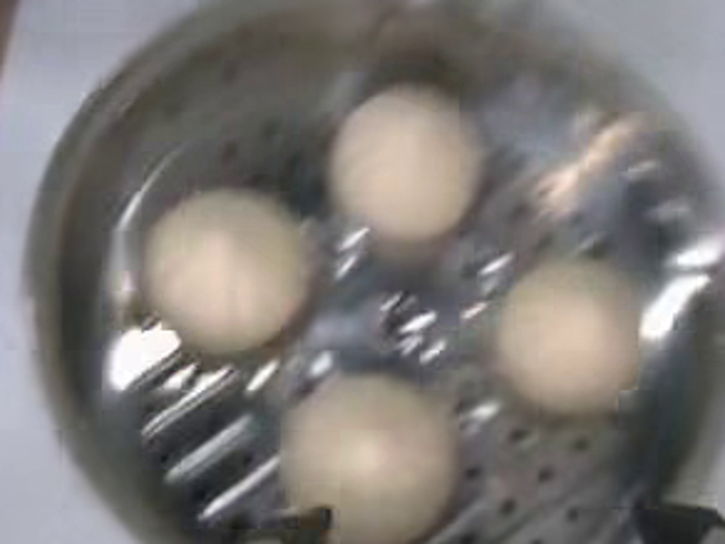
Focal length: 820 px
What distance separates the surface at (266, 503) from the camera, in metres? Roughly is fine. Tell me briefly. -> The depth of the surface at (266, 503) is 0.37 m.
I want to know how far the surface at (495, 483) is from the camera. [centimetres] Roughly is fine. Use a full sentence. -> Along the camera's viewing axis, the surface at (495, 483) is 38 cm out.
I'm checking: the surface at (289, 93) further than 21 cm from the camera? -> yes
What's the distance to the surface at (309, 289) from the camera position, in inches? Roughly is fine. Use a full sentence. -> The distance between the lens and the surface at (309, 289) is 16 in.
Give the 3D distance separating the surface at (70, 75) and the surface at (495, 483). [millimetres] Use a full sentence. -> In the real scene, the surface at (70, 75) and the surface at (495, 483) are separated by 449 mm, point to point.
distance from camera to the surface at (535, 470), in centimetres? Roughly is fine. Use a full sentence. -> Along the camera's viewing axis, the surface at (535, 470) is 38 cm out.
